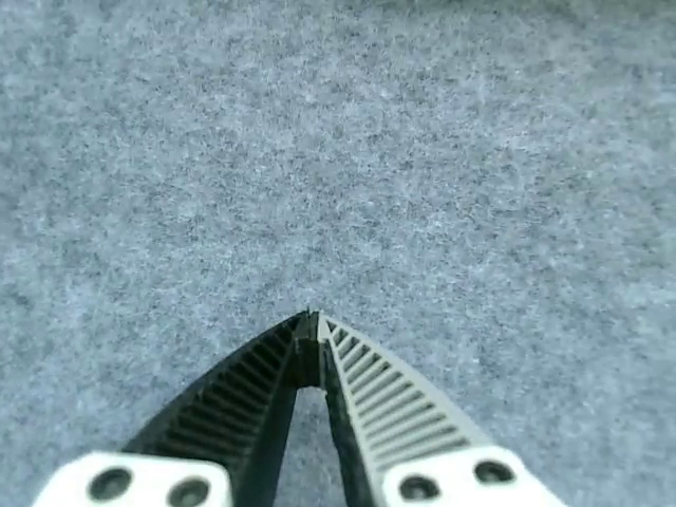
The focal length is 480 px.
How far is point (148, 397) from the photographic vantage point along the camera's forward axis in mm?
141

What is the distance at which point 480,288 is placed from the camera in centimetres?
13.4

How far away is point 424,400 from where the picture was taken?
0.101 meters

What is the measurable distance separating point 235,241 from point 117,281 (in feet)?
0.124

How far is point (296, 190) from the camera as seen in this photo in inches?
5.34

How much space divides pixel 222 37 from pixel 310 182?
0.161 ft

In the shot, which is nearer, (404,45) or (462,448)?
(462,448)

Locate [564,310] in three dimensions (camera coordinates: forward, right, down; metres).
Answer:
(0.132, 0.064, 0.017)

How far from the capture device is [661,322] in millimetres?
132

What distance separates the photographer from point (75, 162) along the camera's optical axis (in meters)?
0.137

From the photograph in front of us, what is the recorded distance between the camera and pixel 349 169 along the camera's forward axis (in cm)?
13.6

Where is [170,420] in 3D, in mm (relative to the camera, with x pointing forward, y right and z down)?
(96, -32, 34)

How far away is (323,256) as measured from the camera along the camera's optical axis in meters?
0.134

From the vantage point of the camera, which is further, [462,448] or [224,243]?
[224,243]

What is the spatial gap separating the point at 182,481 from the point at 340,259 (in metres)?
0.072

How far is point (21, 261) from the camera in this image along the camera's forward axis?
13.5 cm

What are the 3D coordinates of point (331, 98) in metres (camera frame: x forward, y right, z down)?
(0.137, 0.000, -0.043)

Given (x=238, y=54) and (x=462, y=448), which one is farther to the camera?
(x=238, y=54)

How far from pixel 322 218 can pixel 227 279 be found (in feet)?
0.106

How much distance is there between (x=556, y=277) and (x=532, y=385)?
3.0 cm

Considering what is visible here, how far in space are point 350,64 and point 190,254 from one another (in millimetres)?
71
